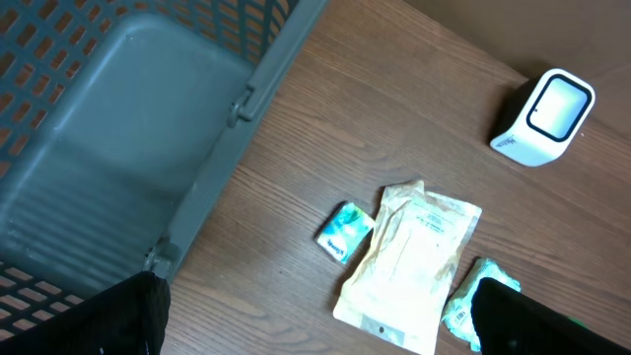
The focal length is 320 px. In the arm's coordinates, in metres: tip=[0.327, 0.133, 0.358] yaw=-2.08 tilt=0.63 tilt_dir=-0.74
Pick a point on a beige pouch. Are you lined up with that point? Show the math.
Beige pouch: pixel (395, 290)
Going straight down, the gripper lands at: (272, 241)
Offset right in the picture ~ 0.168 m
Offset up in the picture ~ -0.064 m
Picture right, in the arm's axes = (cos(yaw), sin(yaw)) = (cos(-2.08), sin(-2.08)) = (-0.487, -0.873)
Picture up, in the arm's axes = (-sin(yaw), cos(yaw)) = (0.873, -0.487)
Move = offset right * picture right + offset up * picture up = 0.168 * (-0.487, -0.873) + (-0.064) * (0.873, -0.487) = (-0.138, -0.115) m
Target = tip + move = (0.327, 0.133) + (-0.138, -0.115) = (0.189, 0.018) m
Length of the move = sqrt((-0.138)**2 + (-0.115)**2) = 0.180 m
Lined up (within 0.02 m)? 0.180 >= 0.02, so no
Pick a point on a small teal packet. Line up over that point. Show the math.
Small teal packet: pixel (349, 226)
Going straight down, the gripper lands at: (272, 241)
Offset right in the picture ~ 0.103 m
Offset up in the picture ~ 0.022 m
Picture right, in the arm's axes = (cos(yaw), sin(yaw)) = (cos(-2.08), sin(-2.08)) = (-0.487, -0.873)
Picture up, in the arm's axes = (-sin(yaw), cos(yaw)) = (0.873, -0.487)
Move = offset right * picture right + offset up * picture up = 0.103 * (-0.487, -0.873) + 0.022 * (0.873, -0.487) = (-0.031, -0.101) m
Target = tip + move = (0.327, 0.133) + (-0.031, -0.101) = (0.296, 0.032) m
Length of the move = sqrt((-0.031)**2 + (-0.101)**2) = 0.106 m
Lined up to begin with (within 0.02 m)? 0.106 >= 0.02, so no
